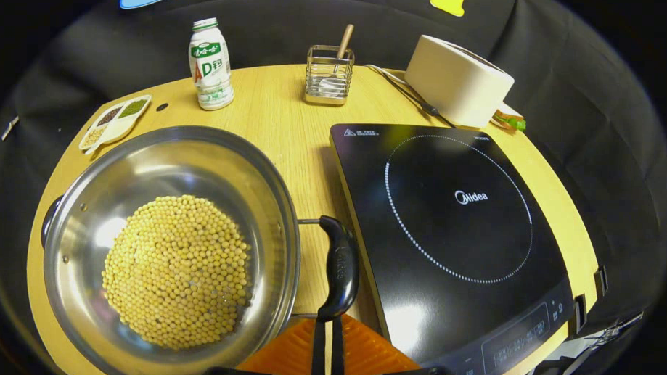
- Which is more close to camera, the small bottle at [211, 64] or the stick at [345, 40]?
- the small bottle
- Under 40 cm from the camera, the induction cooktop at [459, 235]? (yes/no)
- yes
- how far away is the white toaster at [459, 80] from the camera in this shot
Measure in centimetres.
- 32.6 cm
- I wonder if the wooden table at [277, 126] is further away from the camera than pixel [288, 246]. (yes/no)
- yes
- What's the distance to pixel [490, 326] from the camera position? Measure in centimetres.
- 12.9 cm
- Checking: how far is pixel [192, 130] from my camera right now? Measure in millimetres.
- 213 mm
